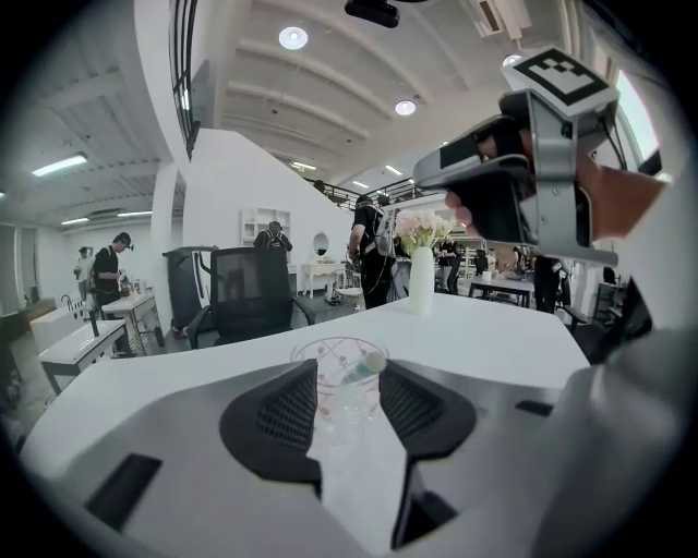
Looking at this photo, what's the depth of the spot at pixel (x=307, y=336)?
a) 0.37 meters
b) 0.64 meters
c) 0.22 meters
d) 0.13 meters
a
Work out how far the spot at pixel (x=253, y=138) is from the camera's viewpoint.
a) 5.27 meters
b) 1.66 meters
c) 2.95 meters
a
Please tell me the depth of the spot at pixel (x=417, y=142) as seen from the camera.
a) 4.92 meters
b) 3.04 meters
a
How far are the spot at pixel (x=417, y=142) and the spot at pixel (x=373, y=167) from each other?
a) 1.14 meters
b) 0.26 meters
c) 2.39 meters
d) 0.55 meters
c
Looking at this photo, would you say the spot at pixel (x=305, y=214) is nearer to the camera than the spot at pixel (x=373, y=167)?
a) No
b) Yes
b
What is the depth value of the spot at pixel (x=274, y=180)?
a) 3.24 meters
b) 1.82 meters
a
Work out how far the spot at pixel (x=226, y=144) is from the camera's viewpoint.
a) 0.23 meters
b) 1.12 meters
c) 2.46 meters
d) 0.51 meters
c
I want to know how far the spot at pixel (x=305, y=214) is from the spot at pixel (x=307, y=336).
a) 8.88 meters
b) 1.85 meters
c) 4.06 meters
c
